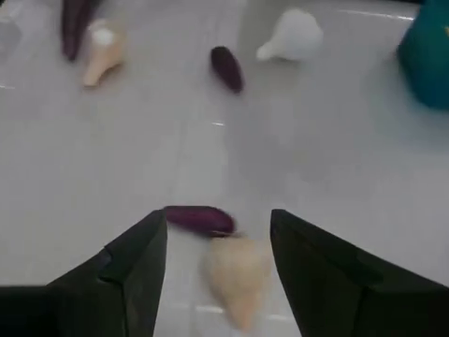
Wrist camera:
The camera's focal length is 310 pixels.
Prompt: Compute the lateral displacement of the teal bin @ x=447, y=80 from the center of the fingertips. In m, please.
Response: Compared with the fingertips, the teal bin sits off to the side by 0.252 m to the right.

Prompt: Forward distance along the gripper's axis, fingertips to the teal bin? In m, please.
Response: In the gripper's forward direction, the gap from the tips to the teal bin measures 0.229 m.

